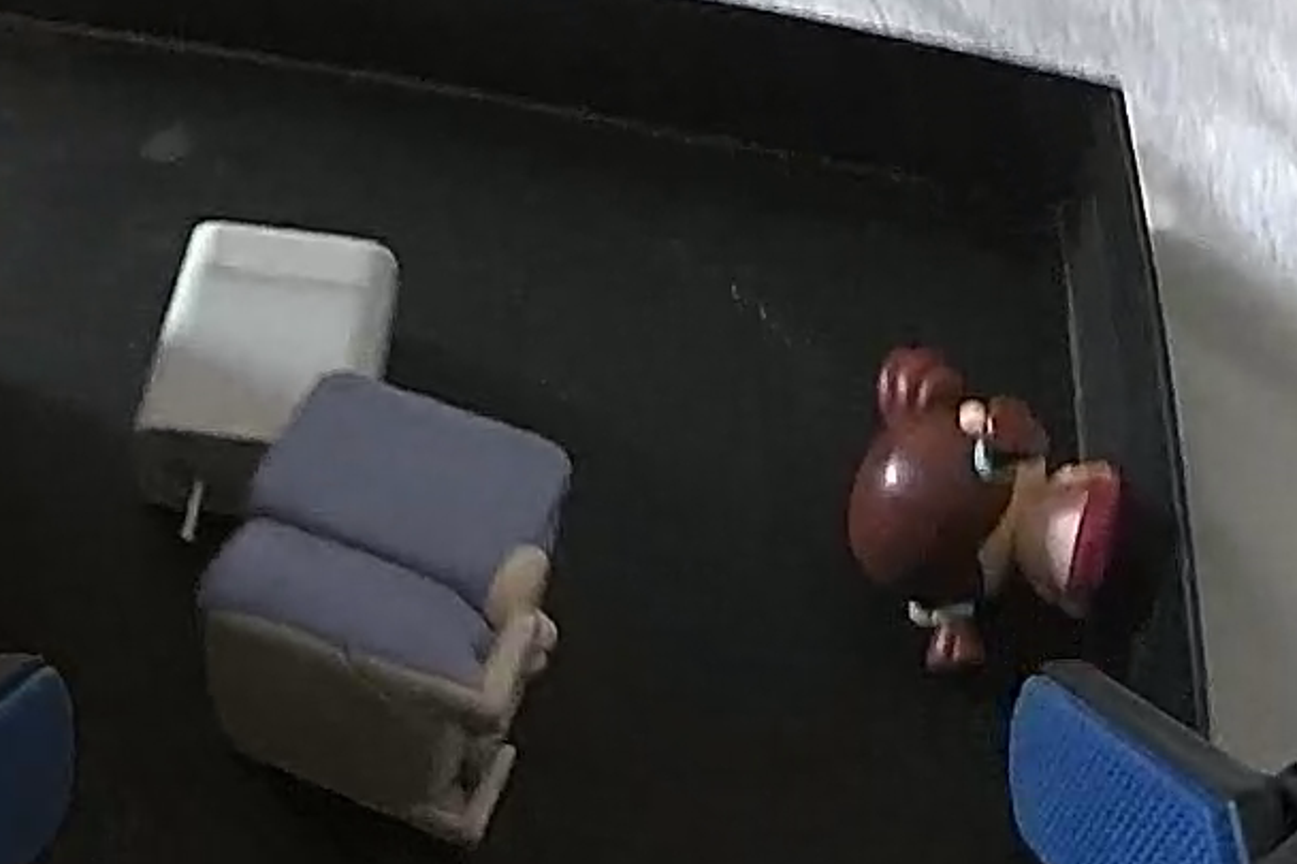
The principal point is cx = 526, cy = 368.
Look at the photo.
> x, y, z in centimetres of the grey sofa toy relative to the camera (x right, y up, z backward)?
(-2.0, -4.3, -19.7)
